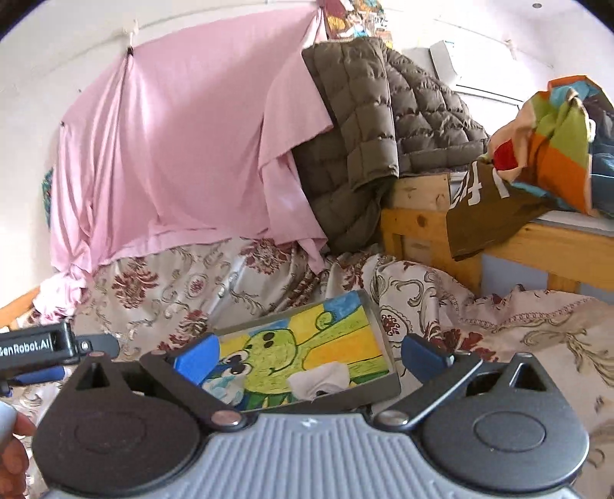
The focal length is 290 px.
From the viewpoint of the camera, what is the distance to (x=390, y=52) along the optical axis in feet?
2.390

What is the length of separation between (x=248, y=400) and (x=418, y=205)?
1.610 feet

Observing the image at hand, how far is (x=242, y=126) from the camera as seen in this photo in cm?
95.5

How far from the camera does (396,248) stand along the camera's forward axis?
65.7cm

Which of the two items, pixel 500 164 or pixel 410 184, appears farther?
pixel 410 184

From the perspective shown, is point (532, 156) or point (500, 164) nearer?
point (532, 156)

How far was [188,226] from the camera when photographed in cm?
87.2

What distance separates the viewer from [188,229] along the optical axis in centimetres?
81.3

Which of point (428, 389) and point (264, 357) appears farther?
point (264, 357)

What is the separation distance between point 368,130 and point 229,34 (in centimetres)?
93.4

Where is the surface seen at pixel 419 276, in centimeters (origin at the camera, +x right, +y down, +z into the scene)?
(17.0, 1.6, 42.4)

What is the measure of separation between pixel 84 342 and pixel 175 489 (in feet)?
0.547

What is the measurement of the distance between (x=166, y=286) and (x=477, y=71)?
1708mm

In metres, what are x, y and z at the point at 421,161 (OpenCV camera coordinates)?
(0.260, -0.248, 0.605)

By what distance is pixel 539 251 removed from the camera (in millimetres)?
269

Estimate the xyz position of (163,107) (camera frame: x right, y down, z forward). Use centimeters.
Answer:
(-58.9, -63.6, 89.6)

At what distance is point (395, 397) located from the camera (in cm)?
28.5

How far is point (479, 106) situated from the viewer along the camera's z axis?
1.248 m

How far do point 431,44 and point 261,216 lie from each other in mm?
1379

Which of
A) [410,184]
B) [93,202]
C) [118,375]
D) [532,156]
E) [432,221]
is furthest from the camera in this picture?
[93,202]

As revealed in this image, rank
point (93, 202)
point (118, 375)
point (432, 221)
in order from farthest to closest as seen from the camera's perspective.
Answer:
point (93, 202) > point (432, 221) > point (118, 375)

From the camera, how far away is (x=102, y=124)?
84.0 cm
